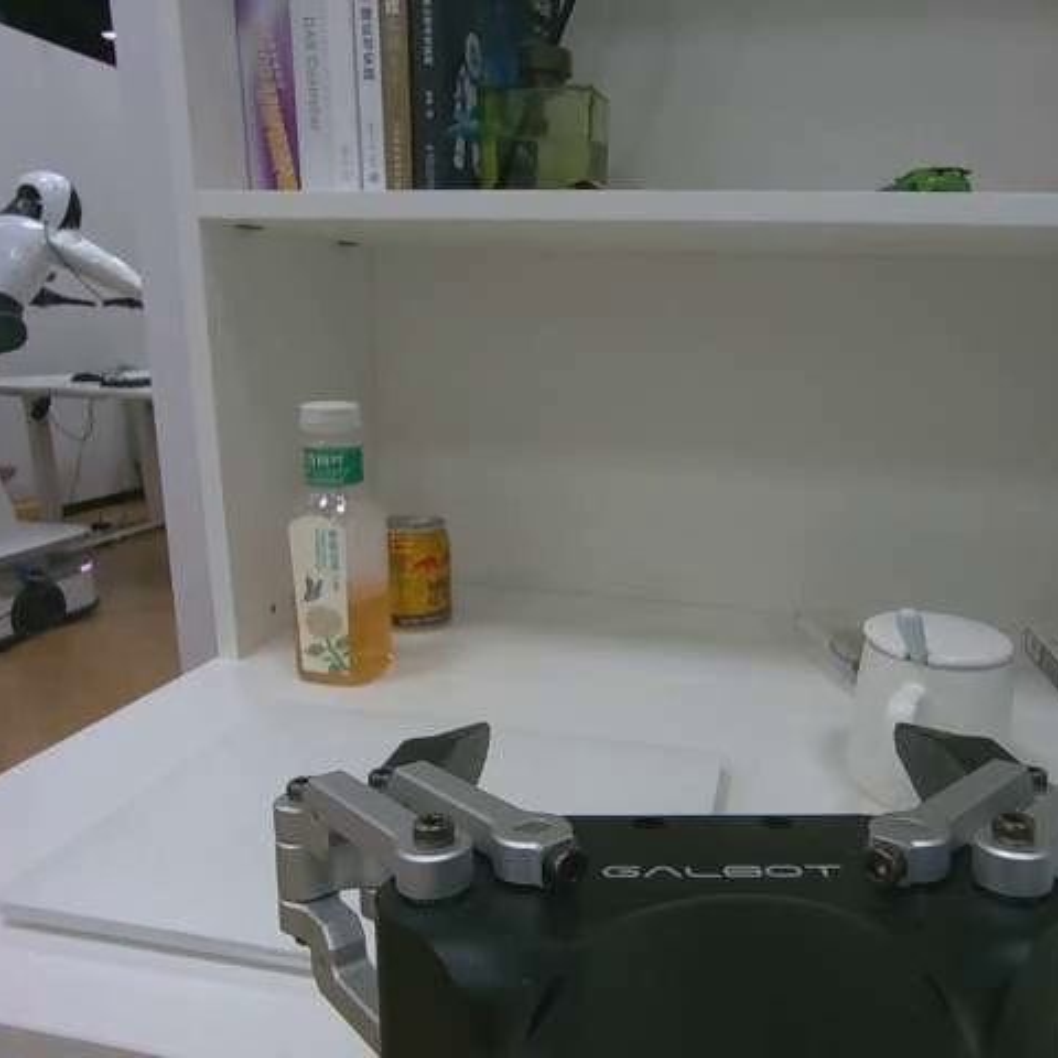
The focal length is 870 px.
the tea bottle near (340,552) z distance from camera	60.1 centimetres.
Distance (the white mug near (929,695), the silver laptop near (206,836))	37.7 centimetres.
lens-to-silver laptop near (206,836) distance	42.7 centimetres.
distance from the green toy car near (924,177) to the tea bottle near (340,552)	46.1 centimetres.
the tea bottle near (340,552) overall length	20.4 centimetres.
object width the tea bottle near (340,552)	6.7 centimetres.
